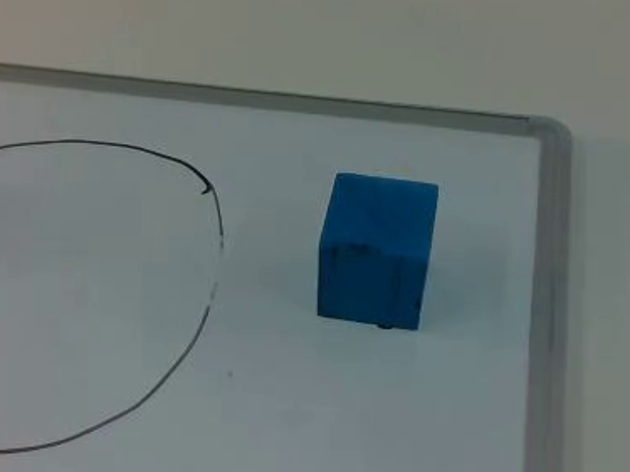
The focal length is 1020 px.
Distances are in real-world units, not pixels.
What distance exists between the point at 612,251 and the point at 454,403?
0.444 feet

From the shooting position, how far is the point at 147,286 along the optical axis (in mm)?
512

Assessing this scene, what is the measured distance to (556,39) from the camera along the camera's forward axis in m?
0.668

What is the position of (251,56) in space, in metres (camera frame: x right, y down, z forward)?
(-0.040, -0.113, 0.659)

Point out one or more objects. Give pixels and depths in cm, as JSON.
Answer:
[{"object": "blue cube", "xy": [377, 249], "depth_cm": 45.6}]

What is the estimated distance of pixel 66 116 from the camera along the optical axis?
610mm

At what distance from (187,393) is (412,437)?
0.104m

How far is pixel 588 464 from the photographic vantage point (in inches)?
17.27

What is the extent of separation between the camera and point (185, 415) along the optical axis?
45.5 centimetres

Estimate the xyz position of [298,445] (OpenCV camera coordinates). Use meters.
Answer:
(-0.007, 0.092, 0.443)

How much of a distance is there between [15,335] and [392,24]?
33.0 centimetres

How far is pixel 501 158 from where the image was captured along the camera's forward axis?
580 mm

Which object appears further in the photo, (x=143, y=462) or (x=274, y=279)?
(x=274, y=279)

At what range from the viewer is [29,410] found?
1.504 ft

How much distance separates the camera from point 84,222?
545 millimetres

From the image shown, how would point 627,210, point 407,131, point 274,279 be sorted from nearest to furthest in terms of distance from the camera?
point 274,279, point 627,210, point 407,131

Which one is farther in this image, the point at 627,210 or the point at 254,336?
the point at 627,210

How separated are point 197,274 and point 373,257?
0.343 feet
